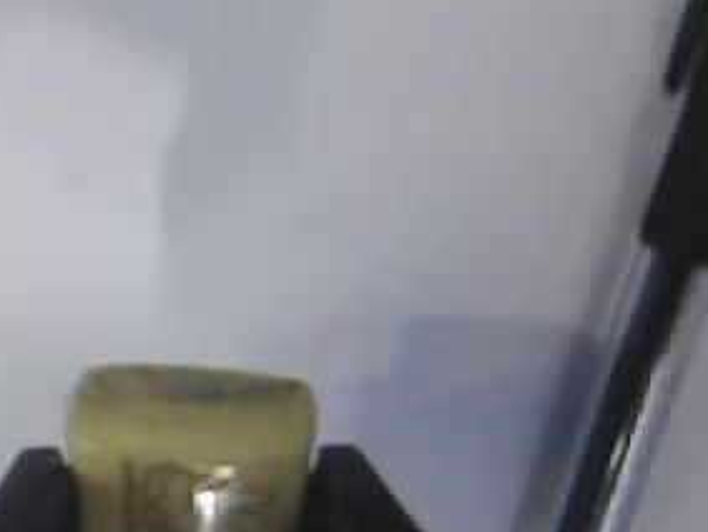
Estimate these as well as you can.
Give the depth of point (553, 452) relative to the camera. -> Estimated at 16.1 cm.
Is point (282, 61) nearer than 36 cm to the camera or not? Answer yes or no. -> Yes
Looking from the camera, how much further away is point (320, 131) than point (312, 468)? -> 3.8 cm.
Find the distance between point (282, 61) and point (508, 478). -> Roughly 6.1 cm.
